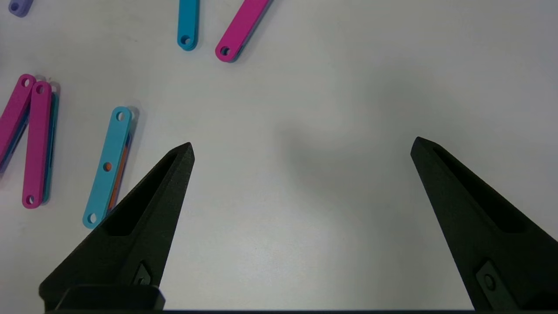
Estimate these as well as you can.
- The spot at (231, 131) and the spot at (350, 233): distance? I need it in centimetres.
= 14.1
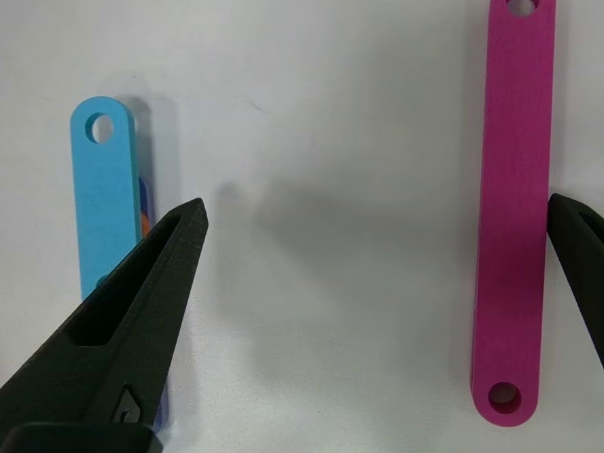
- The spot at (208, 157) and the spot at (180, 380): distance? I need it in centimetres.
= 7.4
